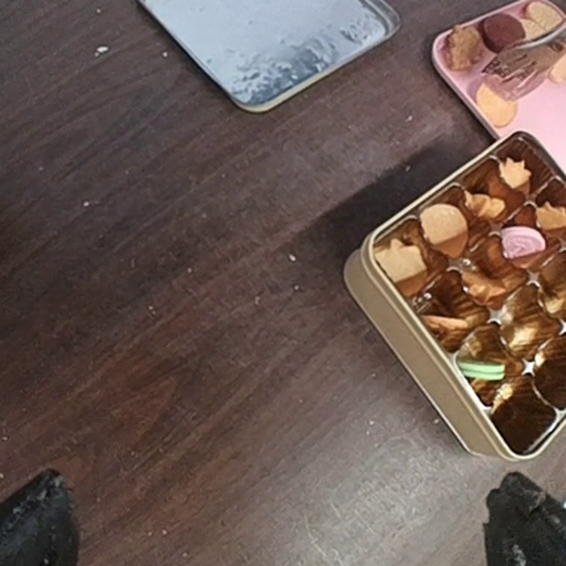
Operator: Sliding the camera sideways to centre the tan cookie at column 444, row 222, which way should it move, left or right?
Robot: right
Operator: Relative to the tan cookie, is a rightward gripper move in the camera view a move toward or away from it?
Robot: toward
